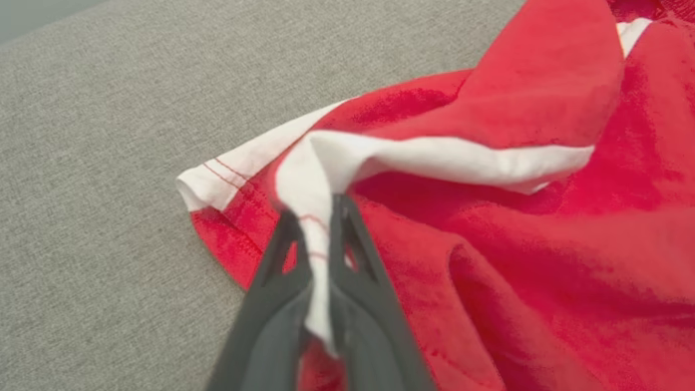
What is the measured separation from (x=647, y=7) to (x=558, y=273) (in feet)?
0.712

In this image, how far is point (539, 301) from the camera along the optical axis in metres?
0.156

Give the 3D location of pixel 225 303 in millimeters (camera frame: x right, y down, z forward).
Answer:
(-49, 44, 193)

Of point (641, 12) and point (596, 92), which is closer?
point (596, 92)

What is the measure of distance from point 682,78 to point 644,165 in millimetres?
43

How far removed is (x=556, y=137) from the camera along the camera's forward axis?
0.526 feet

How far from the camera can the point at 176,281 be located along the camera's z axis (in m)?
0.197

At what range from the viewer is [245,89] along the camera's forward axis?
258 mm

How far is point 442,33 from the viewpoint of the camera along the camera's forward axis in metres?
0.287

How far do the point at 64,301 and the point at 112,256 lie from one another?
26 millimetres

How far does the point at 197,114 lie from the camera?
9.74 inches

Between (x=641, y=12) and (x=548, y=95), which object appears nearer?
(x=548, y=95)

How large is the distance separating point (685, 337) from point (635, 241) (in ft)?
0.105

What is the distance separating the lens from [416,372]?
0.066 meters

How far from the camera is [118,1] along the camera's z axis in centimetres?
32.9

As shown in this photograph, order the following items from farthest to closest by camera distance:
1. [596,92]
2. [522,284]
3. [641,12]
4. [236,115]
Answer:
[641,12] → [236,115] → [596,92] → [522,284]

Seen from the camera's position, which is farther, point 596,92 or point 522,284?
point 596,92

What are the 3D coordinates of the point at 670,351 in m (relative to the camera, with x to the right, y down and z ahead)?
(0.097, 0.047, 0.155)

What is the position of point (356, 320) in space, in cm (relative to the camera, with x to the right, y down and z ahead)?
(0.1, 1.9, 7.3)

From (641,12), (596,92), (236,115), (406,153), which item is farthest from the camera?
(641,12)

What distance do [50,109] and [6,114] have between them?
0.025 meters

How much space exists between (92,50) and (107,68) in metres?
0.026

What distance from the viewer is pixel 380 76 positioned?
0.266 metres
